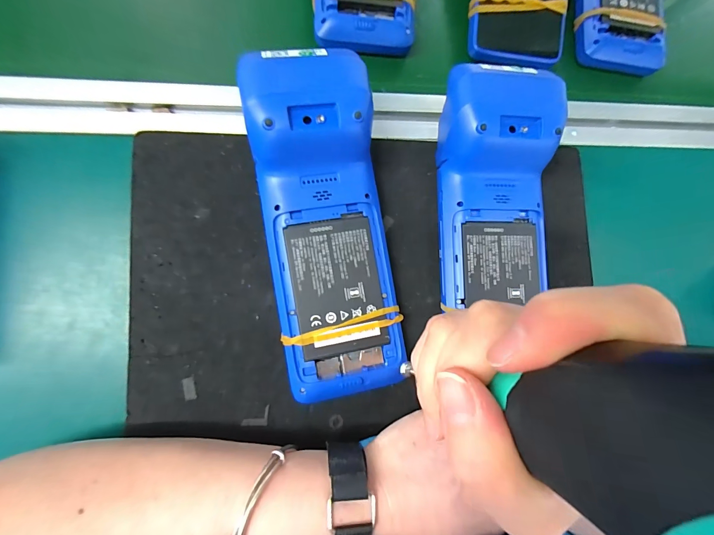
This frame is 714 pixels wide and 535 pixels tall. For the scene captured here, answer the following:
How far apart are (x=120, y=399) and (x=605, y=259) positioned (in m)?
0.480

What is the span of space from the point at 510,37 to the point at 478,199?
441mm

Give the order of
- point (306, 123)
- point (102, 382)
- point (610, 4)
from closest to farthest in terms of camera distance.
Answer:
point (306, 123), point (102, 382), point (610, 4)

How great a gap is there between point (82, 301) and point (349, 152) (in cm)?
20.9

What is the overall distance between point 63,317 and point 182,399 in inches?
3.82

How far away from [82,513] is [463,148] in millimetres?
290

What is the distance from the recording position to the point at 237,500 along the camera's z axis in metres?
0.166

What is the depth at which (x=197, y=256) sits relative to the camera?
22.8 cm

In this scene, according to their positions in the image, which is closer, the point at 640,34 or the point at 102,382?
the point at 102,382

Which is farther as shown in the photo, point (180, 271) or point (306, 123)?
point (180, 271)

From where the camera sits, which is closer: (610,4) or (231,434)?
(231,434)

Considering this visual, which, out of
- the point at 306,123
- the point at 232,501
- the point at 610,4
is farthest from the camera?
the point at 610,4

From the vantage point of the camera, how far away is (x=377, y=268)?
0.745 ft

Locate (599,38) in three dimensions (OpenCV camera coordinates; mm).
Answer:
(211, -200, 286)

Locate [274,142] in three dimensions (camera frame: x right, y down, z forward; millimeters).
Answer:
(-50, -76, 200)

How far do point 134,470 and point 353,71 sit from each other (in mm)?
254

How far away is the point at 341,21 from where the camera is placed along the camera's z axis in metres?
0.257

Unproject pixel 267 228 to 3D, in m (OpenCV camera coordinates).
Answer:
(-0.061, -0.027, 0.224)

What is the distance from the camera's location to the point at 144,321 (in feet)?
0.731

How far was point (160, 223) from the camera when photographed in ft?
0.746

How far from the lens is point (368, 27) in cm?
25.9

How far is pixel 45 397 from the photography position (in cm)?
22.2

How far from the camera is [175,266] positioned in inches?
8.98
